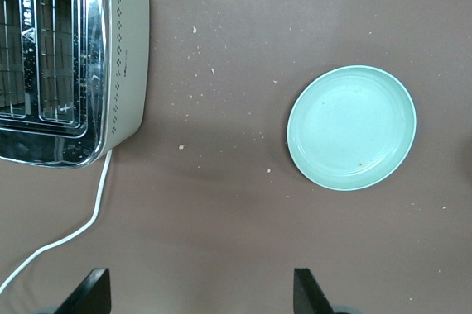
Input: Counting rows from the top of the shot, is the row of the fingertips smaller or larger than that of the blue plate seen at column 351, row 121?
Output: The row number is larger for the fingertips.
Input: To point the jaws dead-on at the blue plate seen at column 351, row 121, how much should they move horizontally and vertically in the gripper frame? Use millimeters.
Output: Shift 214 mm right and 84 mm up.
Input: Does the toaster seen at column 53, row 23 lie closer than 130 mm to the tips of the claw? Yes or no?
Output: no
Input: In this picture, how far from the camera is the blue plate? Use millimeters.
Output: Looks like 509 mm.
